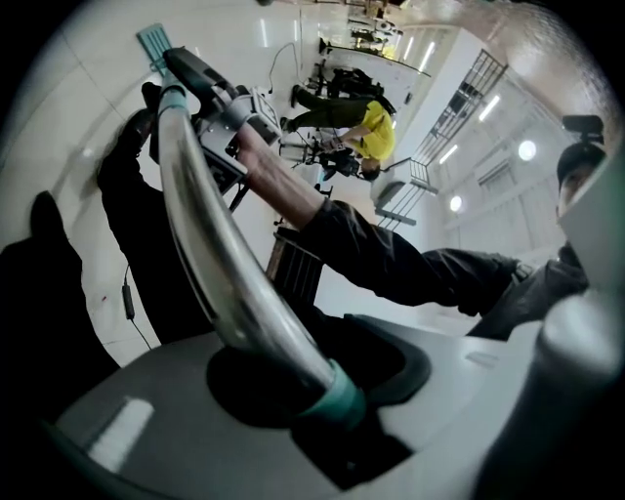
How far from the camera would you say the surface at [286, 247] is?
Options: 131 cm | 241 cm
241 cm

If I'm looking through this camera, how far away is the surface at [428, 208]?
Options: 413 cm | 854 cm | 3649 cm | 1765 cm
413 cm

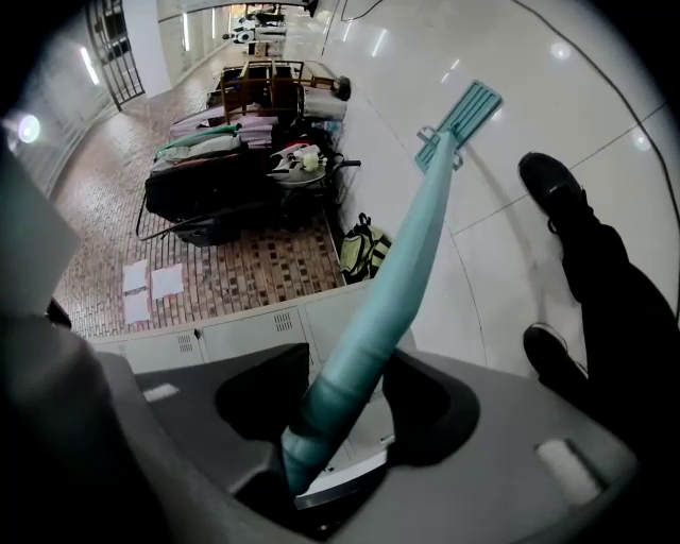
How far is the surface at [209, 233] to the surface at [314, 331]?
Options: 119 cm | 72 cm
72 cm

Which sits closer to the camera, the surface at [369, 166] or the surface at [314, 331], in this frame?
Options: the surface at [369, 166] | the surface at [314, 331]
the surface at [314, 331]

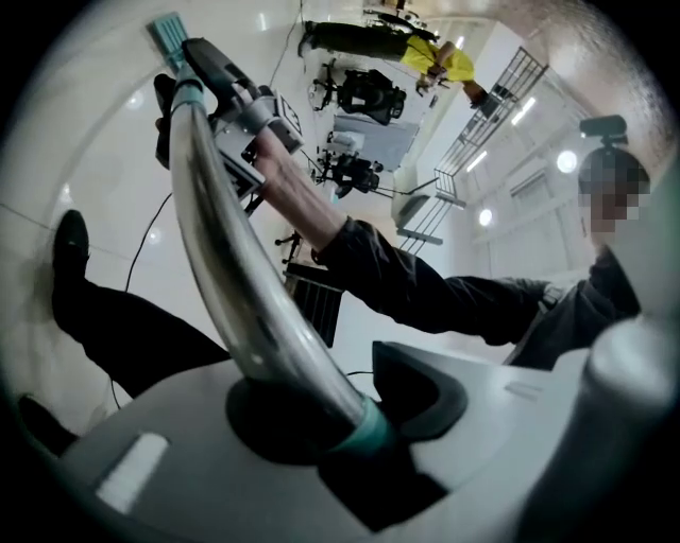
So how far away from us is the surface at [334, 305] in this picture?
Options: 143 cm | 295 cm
295 cm

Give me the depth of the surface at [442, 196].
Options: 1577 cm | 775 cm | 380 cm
380 cm

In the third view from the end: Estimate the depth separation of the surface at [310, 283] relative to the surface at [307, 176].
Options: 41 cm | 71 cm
71 cm

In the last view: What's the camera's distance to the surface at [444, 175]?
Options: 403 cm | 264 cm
403 cm

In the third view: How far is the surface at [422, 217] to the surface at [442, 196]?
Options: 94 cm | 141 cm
94 cm

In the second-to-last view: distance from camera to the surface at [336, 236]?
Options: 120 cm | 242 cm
120 cm

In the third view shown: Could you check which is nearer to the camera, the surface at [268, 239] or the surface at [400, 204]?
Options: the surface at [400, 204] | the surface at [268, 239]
the surface at [268, 239]

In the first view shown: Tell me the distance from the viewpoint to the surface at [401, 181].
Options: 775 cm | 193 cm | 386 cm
386 cm

